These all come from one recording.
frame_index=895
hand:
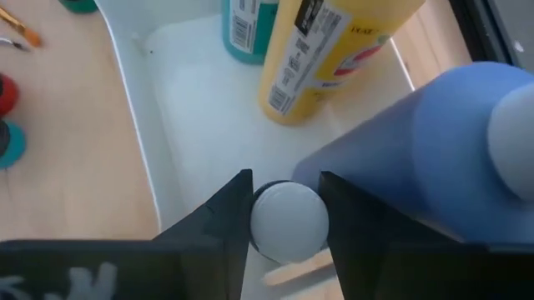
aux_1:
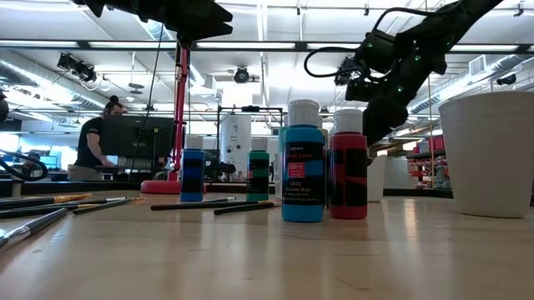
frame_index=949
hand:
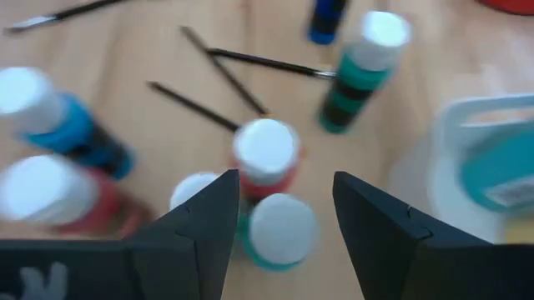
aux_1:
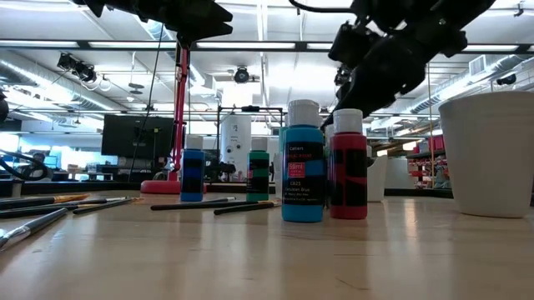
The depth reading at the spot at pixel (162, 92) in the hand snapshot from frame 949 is 0.241 meters.
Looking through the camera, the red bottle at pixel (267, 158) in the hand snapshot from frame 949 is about 0.116 meters away.
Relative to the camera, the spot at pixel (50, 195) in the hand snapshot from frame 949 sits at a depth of 0.106 meters.
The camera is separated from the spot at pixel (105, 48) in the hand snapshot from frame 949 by 0.258 meters.
